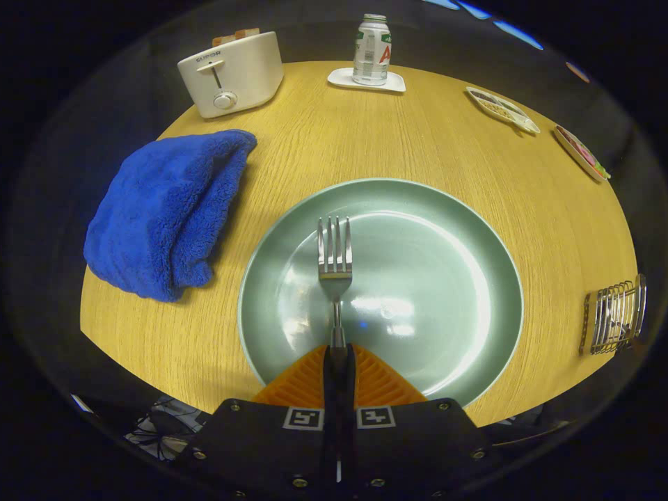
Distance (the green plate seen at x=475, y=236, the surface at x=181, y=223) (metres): 0.21
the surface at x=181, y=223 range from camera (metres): 0.13
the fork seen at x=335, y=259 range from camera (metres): 0.15
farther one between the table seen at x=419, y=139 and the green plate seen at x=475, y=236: table
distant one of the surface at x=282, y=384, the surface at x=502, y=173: surface at x=502, y=173
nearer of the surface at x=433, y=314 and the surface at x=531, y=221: surface at x=433, y=314
